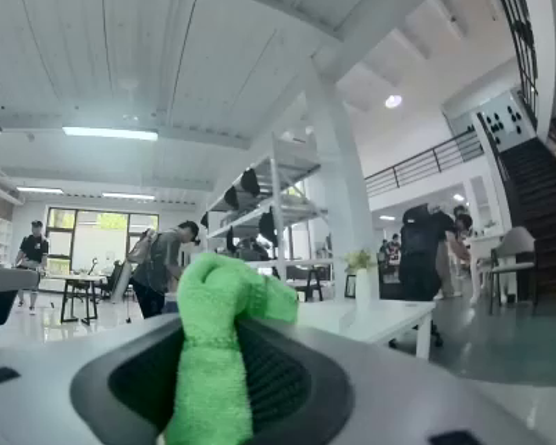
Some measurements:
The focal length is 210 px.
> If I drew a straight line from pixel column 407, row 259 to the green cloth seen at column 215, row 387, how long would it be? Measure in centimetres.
Roughly 221 cm.
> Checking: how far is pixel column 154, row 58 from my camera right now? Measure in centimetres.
Roughly 138 cm.
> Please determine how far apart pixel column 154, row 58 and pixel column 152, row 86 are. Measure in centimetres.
Roughly 37 cm.
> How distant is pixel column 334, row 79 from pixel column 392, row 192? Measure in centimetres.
Roughly 579 cm.
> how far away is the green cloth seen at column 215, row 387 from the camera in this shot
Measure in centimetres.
Roughly 8 cm.
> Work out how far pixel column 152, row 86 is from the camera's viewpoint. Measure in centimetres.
Roughly 168 cm.
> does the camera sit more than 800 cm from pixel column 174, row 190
No.
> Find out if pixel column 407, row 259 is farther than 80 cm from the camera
Yes.
